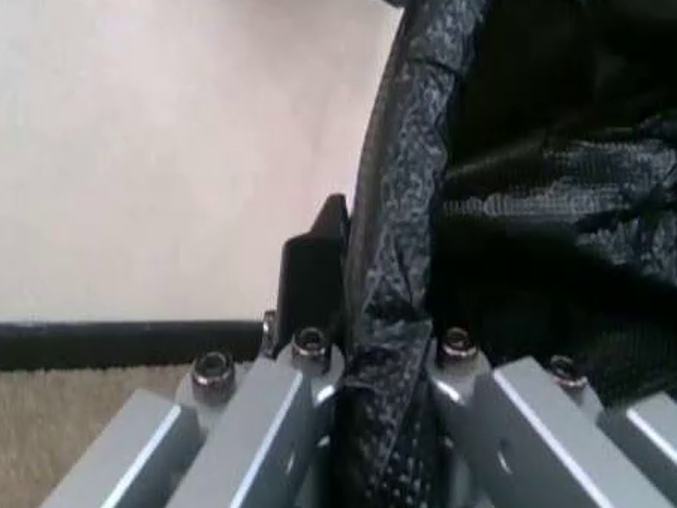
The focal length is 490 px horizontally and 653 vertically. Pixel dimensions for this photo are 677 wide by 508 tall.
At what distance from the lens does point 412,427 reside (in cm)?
8.9

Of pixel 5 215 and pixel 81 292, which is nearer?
pixel 5 215

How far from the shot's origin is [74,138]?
1.342 feet

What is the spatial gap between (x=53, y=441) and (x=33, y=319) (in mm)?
96

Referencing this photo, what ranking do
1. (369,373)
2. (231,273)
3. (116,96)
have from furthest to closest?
1. (231,273)
2. (116,96)
3. (369,373)

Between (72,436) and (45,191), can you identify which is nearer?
(45,191)

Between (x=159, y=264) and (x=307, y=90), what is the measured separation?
0.211 metres

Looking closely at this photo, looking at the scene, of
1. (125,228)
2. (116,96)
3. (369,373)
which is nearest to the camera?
(369,373)

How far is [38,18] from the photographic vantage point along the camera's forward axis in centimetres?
35.2

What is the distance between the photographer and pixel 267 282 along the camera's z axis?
58.1 cm

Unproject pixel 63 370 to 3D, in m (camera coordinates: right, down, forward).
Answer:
(-0.308, 0.098, 0.530)

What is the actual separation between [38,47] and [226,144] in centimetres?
17.0

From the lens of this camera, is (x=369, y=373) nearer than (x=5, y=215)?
Yes

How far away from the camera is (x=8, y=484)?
1.467 ft

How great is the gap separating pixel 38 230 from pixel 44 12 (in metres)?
0.162

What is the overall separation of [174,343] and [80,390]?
0.107 m

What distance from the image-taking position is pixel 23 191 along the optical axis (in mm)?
416

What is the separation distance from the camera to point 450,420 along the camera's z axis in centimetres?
9.3

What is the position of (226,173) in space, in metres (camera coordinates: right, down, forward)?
(-0.113, -0.061, 0.484)

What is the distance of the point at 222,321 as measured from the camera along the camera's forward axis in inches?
23.19

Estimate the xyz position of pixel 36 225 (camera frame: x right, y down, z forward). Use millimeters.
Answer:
(-283, -20, 438)

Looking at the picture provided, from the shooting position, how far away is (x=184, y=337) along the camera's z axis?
0.574 m

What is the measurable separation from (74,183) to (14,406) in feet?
0.659
